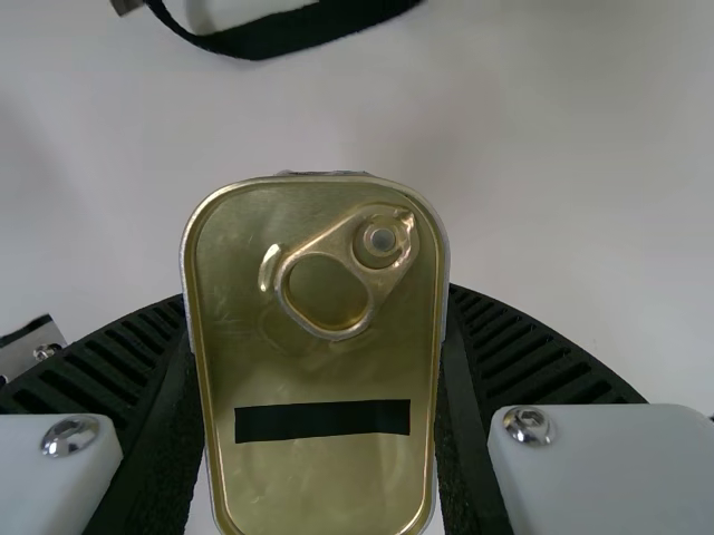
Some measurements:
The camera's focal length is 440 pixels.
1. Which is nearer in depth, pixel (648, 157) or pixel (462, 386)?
I'd say pixel (462, 386).
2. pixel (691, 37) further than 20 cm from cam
yep
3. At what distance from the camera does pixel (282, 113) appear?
25 cm, roughly.
